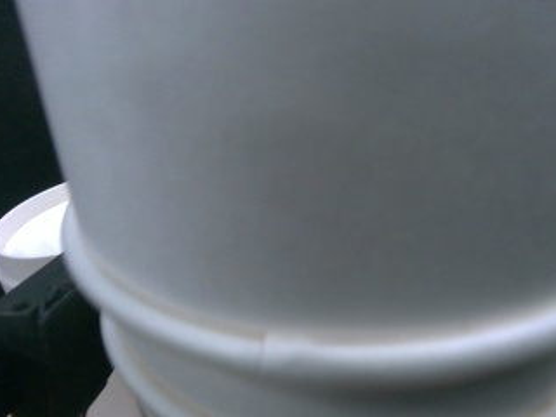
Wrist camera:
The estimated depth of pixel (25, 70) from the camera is 39 in.
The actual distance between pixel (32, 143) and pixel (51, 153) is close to 2 in.
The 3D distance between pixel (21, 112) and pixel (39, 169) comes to 6 in.
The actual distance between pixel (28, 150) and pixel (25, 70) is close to 8 in.
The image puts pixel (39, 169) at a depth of 43 in.
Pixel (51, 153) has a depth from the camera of 43 in.
